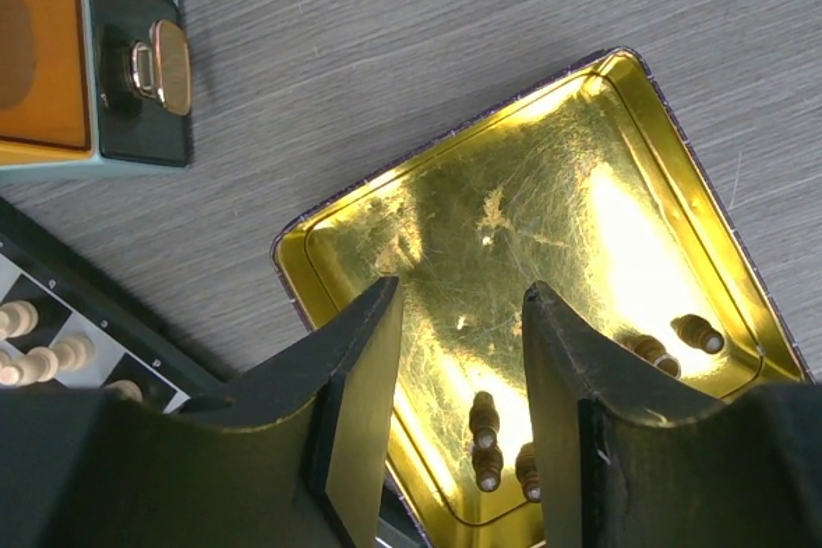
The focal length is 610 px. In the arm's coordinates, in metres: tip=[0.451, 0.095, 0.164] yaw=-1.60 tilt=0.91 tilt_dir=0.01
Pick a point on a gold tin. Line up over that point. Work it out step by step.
Gold tin: at (557, 195)
Where the gripper would land: (476, 268)
Error right in the picture ~ 0.039 m
Error up in the picture ~ 0.035 m
Picture right, in the arm's axes = (cos(yaw), sin(yaw)) = (cos(-1.60), sin(-1.60)) = (-0.029, -1.000)
Picture up, in the arm's axes = (-sin(yaw), cos(yaw)) = (1.000, -0.029)
Move = error right * picture right + error up * picture up = 0.039 * (-0.029, -1.000) + 0.035 * (1.000, -0.029) = (0.034, -0.040) m
Target = tip + move = (0.451, 0.095) + (0.034, -0.040) = (0.485, 0.055) m
Length of the move = sqrt(0.034**2 + (-0.040)**2) = 0.052 m
Lined up to begin with (within 0.02 m)? 0.052 >= 0.02, so no
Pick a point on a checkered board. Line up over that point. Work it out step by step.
Checkered board: at (43, 275)
Where the gripper would land: (476, 268)
Error right in the picture ~ -0.205 m
Error up in the picture ~ -0.003 m
Picture right, in the arm's axes = (cos(yaw), sin(yaw)) = (cos(-1.60), sin(-1.60)) = (-0.029, -1.000)
Picture up, in the arm's axes = (-sin(yaw), cos(yaw)) = (1.000, -0.029)
Move = error right * picture right + error up * picture up = -0.205 * (-0.029, -1.000) + (-0.003) * (1.000, -0.029) = (0.003, 0.205) m
Target = tip + move = (0.451, 0.095) + (0.003, 0.205) = (0.454, 0.300) m
Length of the move = sqrt(0.003**2 + 0.205**2) = 0.205 m
Lined up to begin with (within 0.02 m)? 0.205 >= 0.02, so no
